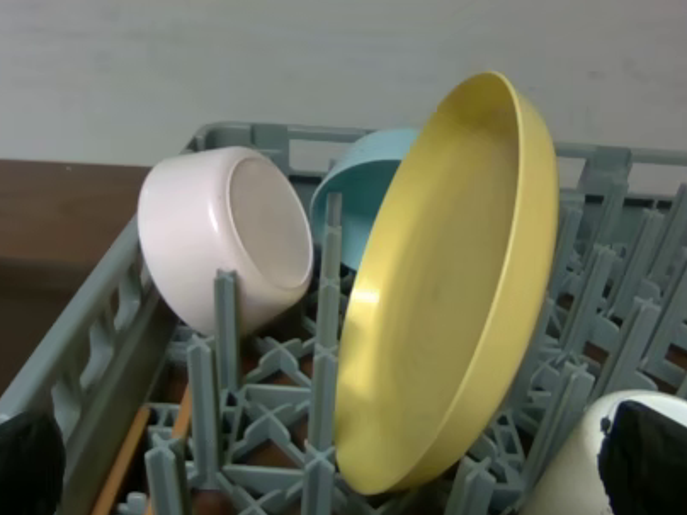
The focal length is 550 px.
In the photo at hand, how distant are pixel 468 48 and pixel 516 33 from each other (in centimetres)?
4.7

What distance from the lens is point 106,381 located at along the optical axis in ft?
0.82

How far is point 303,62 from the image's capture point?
1.819ft

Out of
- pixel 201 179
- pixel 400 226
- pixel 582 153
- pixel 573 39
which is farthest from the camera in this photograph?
pixel 573 39

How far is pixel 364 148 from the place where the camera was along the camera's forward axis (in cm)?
35.2

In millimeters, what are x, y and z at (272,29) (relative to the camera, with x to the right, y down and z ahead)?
(-70, -225, 539)

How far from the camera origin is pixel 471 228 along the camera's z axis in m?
0.26

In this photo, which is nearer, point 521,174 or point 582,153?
point 521,174

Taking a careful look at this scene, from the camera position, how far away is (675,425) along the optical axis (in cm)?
8.4

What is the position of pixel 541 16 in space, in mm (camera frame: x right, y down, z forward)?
(192, -235, 538)

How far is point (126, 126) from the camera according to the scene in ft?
1.91

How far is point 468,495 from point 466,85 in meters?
0.17

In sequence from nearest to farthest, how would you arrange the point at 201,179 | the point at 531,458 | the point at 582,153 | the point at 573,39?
the point at 531,458
the point at 201,179
the point at 582,153
the point at 573,39

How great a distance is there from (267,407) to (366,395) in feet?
0.19

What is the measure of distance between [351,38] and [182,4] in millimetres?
166

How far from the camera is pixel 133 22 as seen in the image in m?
0.53

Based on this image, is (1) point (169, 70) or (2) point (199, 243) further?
(1) point (169, 70)

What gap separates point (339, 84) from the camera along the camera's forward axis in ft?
1.86

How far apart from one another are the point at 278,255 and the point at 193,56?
0.33 metres

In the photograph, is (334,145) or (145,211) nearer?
(145,211)

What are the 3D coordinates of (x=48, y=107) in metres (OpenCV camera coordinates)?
(-0.314, -0.159, 0.571)

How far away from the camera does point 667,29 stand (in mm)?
548

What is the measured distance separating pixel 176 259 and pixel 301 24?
0.35 m
